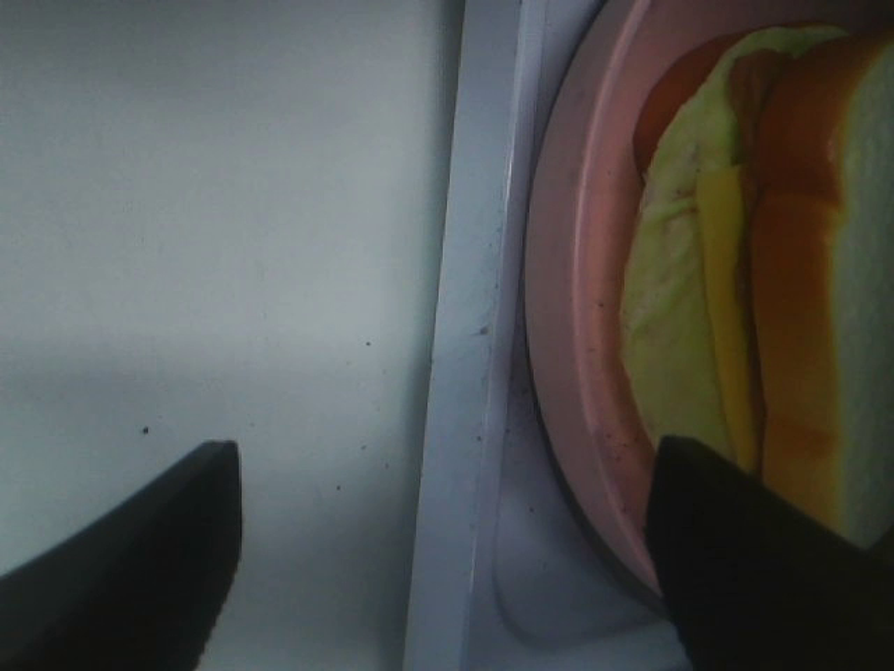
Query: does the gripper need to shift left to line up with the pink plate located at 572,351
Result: No.
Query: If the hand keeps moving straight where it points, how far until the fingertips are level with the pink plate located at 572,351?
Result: Approx. 0.050m.
